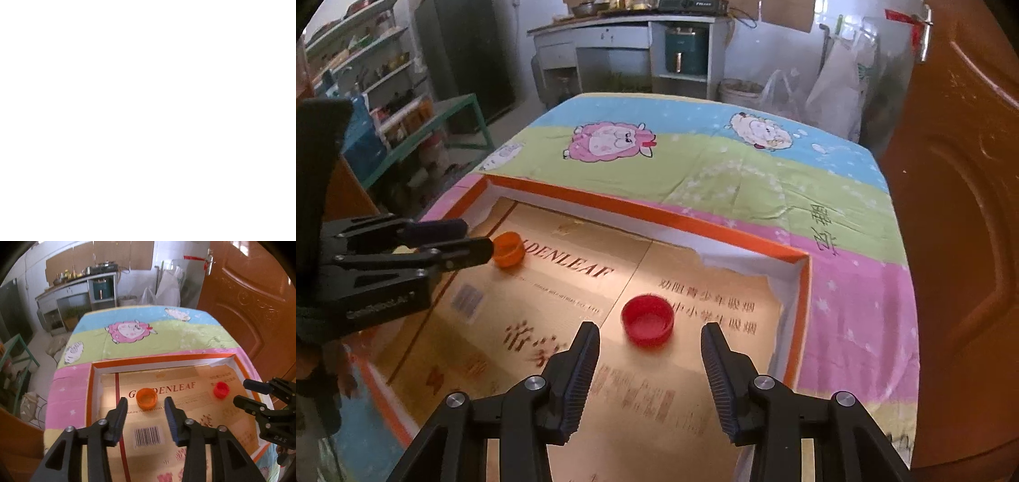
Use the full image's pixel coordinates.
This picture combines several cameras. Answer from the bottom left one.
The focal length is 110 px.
Please tell me the depth of the orange bottle cap seen at [146, 397] as seen from the camera. 163 mm
What is the direct line distance between the orange-rimmed shallow box seen at [159, 358] and the cartoon-sheep cloth seen at [148, 329]? 135 mm
Could you tell me whether the orange bottle cap seen at [146, 397] would fit into a gap 70 mm wide? yes
Work out how far the cartoon-sheep cloth seen at [148, 329] is from the camera's viewpoint. 285 mm
How far is the red cap seen at [220, 389] from me, looking through this camera? 170 mm
